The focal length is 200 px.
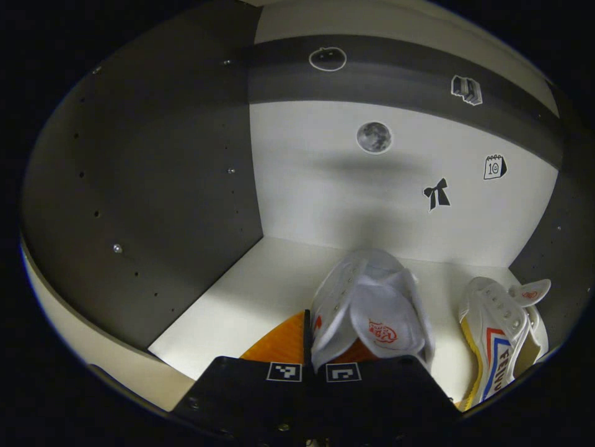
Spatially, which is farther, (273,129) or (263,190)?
(263,190)

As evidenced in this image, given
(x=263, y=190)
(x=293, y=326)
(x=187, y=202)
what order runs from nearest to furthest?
1. (x=293, y=326)
2. (x=187, y=202)
3. (x=263, y=190)

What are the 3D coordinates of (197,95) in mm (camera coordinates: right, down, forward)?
(-103, -139, 136)

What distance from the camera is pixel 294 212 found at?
0.297 m

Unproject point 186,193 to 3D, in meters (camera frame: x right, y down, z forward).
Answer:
(-0.105, -0.032, 0.164)

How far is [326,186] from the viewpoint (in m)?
0.255

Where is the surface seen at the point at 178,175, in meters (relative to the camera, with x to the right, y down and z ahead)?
(-0.107, -0.048, 0.150)

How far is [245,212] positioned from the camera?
0.267 m

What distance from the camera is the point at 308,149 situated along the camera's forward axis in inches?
9.18

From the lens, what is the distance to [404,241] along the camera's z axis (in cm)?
26.0

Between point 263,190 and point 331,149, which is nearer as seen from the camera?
point 331,149

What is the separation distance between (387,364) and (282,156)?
26.2 centimetres

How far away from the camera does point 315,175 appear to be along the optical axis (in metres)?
0.251

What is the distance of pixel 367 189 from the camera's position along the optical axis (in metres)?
0.238

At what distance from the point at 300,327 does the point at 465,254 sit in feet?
0.964

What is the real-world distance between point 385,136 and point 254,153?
17.3cm

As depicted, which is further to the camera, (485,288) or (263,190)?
(263,190)

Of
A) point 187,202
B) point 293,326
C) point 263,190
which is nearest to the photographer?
point 293,326

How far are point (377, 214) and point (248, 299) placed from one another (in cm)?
20.0

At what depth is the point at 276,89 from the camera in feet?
0.646

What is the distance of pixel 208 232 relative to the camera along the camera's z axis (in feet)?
0.661

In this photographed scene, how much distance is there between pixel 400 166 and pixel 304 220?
0.533 ft

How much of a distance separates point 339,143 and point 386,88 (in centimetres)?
9.9
